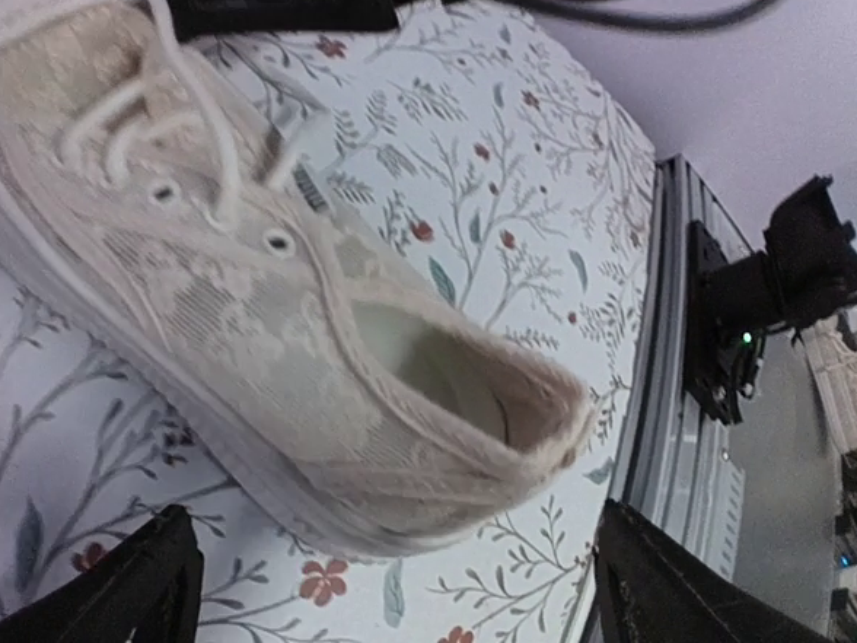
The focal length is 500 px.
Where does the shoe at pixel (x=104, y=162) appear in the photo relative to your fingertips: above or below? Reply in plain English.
In the photo, the shoe at pixel (x=104, y=162) is above the fingertips.
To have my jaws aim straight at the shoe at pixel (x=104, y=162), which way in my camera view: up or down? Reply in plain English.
Go up.
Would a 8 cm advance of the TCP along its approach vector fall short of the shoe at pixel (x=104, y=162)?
No.
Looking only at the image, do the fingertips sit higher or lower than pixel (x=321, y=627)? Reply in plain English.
In the image, the fingertips appear higher than pixel (x=321, y=627).
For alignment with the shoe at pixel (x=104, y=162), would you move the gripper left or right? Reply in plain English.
Going by the photo, left.
